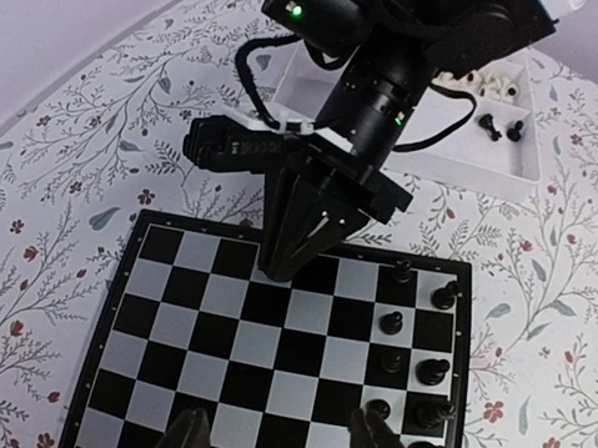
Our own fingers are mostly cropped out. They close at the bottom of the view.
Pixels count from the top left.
1. Does reaching the board at (x=197, y=331) mean moving the hand left or right?
left
2. 400 mm forward along the gripper axis — would that still leave it short of the board at (x=197, y=331)? Write 1 for yes and 0 for no.
0
3. How much more forward travel do the fingers need to be level with the black pawn at (x=430, y=372)?
about 133 mm
4. Which side of the fingers is the black pawn at (x=430, y=372) on, and how far over?
right: 104 mm
